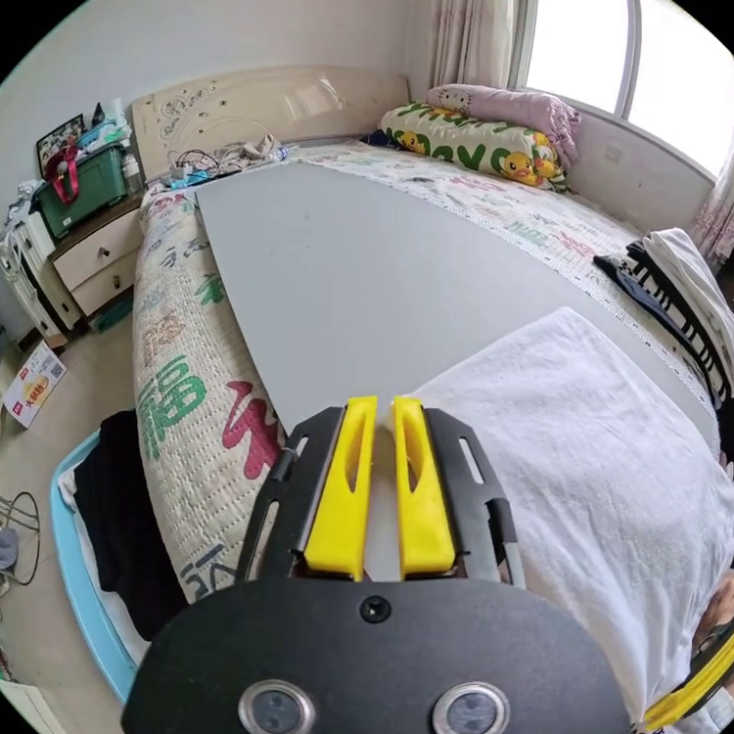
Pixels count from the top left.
How far does the camera sit from the grey board @ <340, 277>?
18 inches.
How far off is the white short sleeve @ <594, 473> from whoever took this picture?
9 inches.
Please estimate how far the grey board @ <340, 277> lies from the white short sleeve @ <594, 473>.
18 inches.
Could you tell me how far apart point <293, 177> and point <235, 170> really are?
29 inches.
What's the distance to point <235, 170> from the camera position?
55 inches.
